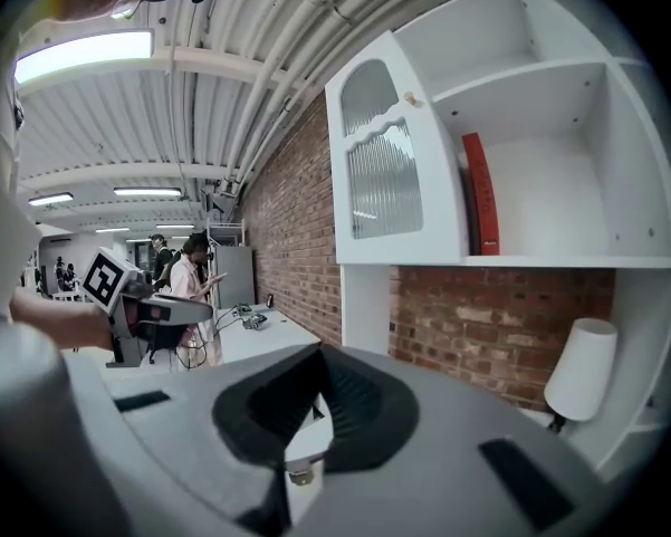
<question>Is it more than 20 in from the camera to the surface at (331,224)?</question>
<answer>Yes.</answer>
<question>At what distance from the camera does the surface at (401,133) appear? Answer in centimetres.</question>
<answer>Approx. 28 cm.</answer>
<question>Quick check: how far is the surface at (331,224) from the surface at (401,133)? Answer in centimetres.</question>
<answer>Approx. 70 cm.</answer>
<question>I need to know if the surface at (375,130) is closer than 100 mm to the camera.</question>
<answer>No.</answer>
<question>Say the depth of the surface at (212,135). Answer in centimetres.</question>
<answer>Approx. 143 cm.</answer>
